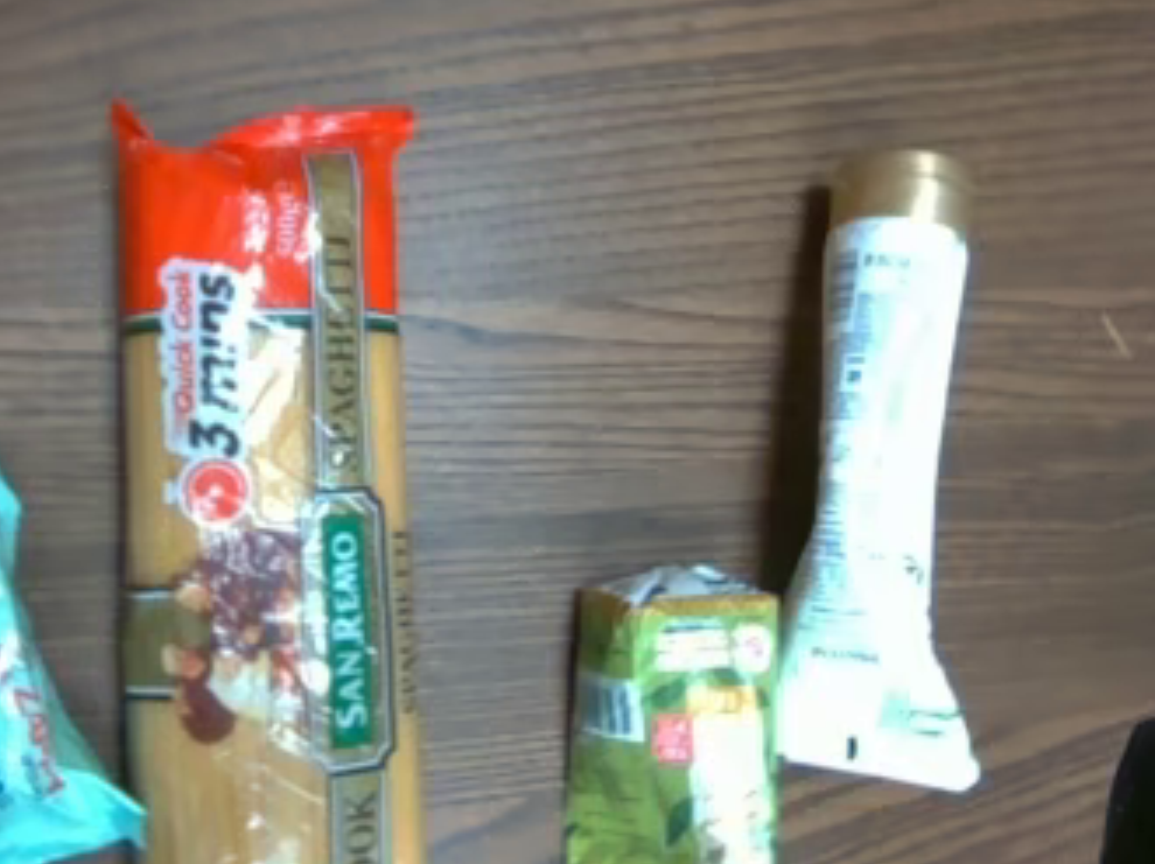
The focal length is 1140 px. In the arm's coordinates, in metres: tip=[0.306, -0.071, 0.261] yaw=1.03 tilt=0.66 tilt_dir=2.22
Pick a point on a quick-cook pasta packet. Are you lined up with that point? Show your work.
Quick-cook pasta packet: pixel (267, 533)
Where the gripper would land if lowered straight down: (255, 616)
Gap right in the image ≈ 0.002 m
Gap up in the image ≈ 0.023 m
Image right, in the arm's axes = (cos(yaw), sin(yaw)) = (cos(1.03), sin(1.03)) = (0.515, 0.857)
Image up, in the arm's axes = (-sin(yaw), cos(yaw)) = (-0.857, 0.515)
Move = gap right × image right + gap up × image up = 0.002 × (0.515, 0.857) + 0.023 × (-0.857, 0.515) = (-0.019, 0.014) m
New position = tip + move = (0.306, -0.071) + (-0.019, 0.014) = (0.287, -0.057) m
Distance to move = √((-0.019)² + 0.014²) = 0.024 m
Lined up (within 0.02 m)? 0.024 ≥ 0.02, so no
